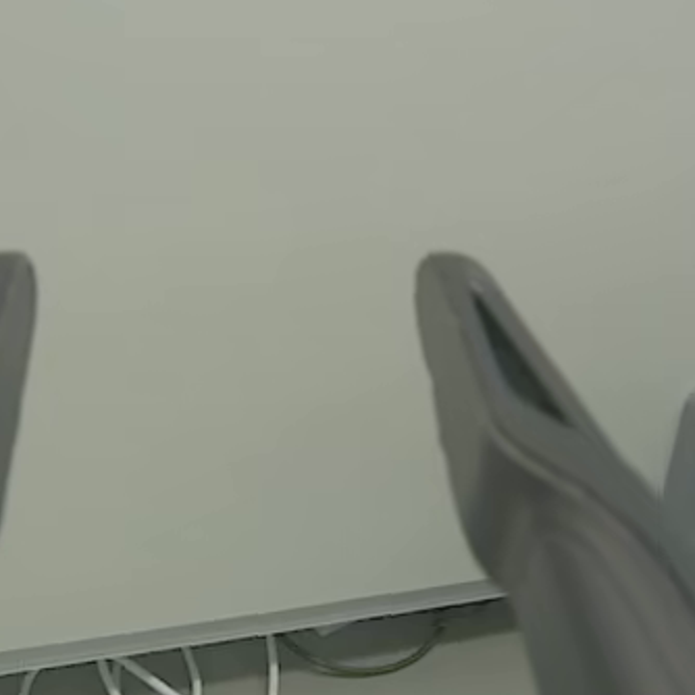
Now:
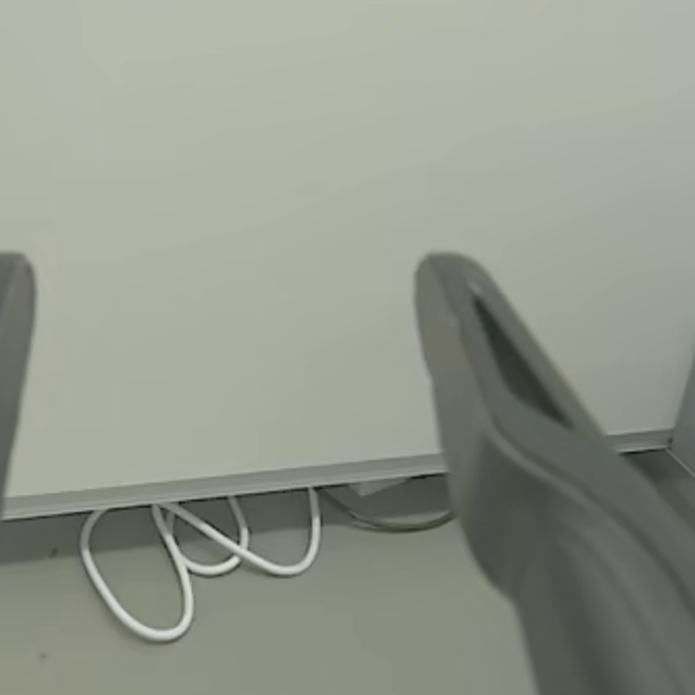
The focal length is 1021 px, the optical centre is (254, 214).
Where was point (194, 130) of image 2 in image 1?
[135, 265]
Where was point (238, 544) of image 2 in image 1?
out of view
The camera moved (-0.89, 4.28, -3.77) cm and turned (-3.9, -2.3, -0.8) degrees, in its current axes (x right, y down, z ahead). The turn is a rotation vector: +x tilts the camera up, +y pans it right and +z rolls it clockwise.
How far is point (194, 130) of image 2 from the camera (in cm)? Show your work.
Same point in image 1: (135, 265)
Lens distortion: small
With the camera's turn undone = (135, 265) rotated by (3.9, 2.3, 0.8) degrees = (176, 194)
Disparity in y = 194 - 130 = 64 px
Pixels from centre = 194 - 214 = -20 px
Depth = (focal length × move down - pixels from centre × move ahead) / disparity = (1021 × 4.28 - (-20) × (-3.77)) / 64 = (4369.88 - 75.4) / 64 = 4294.48 / 64 = 67.1 cm
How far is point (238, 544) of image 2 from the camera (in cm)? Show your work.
Same point in image 1: out of view, so can't triangulate
Depth by eye ≈ 82.9 cm
